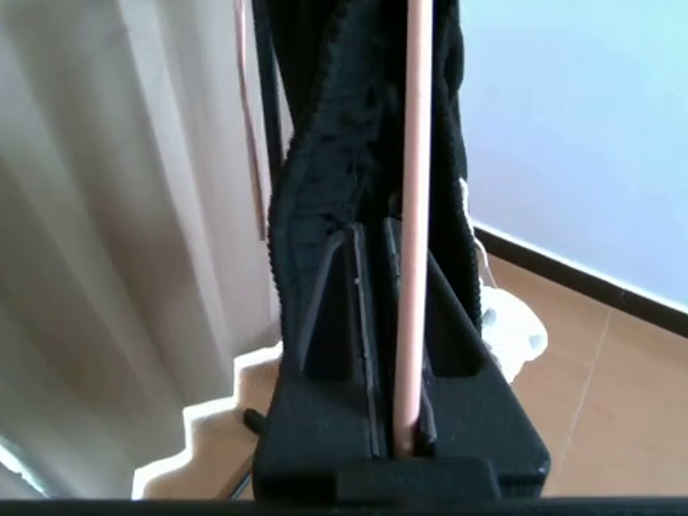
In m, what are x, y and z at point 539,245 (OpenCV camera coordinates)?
(0.688, -0.043, 1.647)

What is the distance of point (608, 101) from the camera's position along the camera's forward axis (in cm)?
127.6

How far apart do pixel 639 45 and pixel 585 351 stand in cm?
87.2

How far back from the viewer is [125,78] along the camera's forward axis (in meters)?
0.651

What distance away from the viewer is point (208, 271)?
39.22 inches

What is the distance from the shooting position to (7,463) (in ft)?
2.480

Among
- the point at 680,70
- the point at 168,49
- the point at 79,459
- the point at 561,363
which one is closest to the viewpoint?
the point at 168,49

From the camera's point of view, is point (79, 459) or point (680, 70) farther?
point (680, 70)

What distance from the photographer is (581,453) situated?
1219 millimetres

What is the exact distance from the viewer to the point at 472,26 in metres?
1.365

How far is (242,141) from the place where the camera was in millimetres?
916

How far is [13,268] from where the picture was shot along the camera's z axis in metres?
0.662

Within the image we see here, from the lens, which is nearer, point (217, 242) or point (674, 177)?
point (217, 242)

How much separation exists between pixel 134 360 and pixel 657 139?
55.72 inches

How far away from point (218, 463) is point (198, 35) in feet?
3.280

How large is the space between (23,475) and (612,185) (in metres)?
1.594

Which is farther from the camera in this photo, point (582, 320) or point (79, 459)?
point (582, 320)

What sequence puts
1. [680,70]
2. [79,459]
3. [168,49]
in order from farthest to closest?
[680,70] → [79,459] → [168,49]

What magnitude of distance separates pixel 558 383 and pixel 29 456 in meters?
1.305

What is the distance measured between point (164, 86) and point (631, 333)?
152.5cm

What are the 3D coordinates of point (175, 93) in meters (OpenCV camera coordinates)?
(-0.268, -0.263, 0.741)

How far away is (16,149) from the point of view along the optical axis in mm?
582

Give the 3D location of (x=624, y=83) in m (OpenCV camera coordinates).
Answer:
(0.740, -0.461, 1.233)
